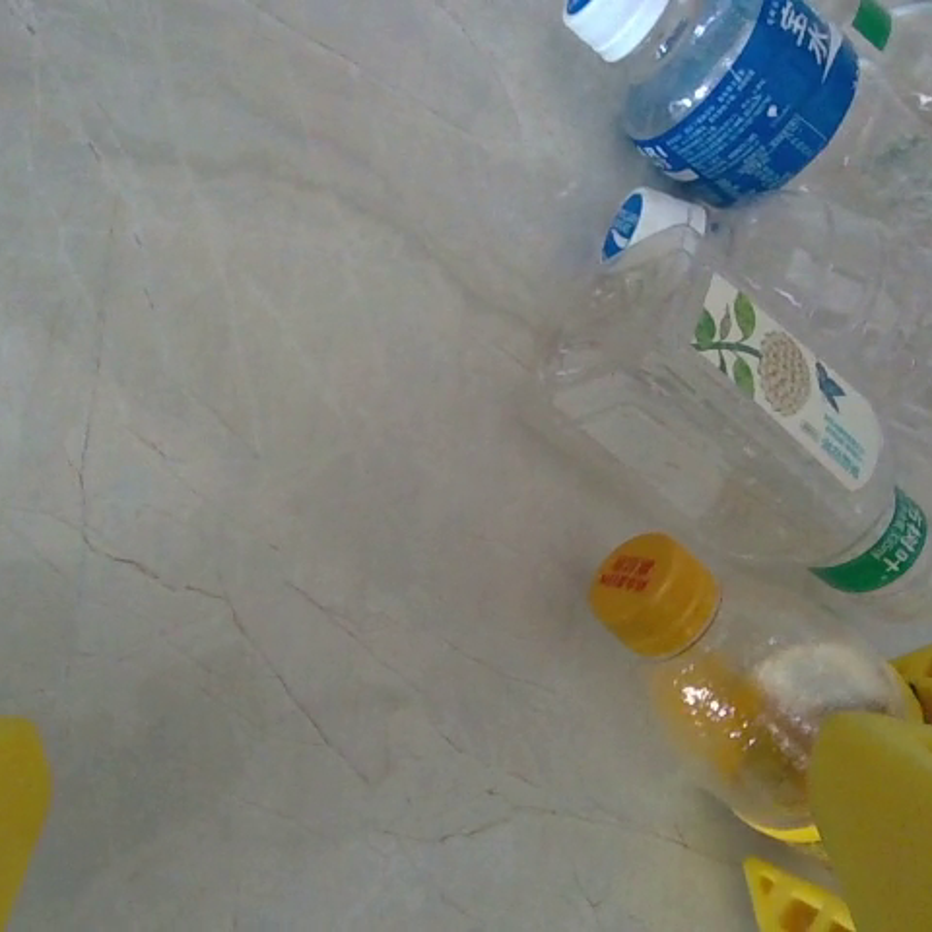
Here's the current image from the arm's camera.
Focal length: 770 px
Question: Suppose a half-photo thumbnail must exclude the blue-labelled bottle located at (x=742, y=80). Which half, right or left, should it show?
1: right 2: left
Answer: 2

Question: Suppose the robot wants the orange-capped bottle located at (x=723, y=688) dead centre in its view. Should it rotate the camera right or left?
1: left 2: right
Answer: 2

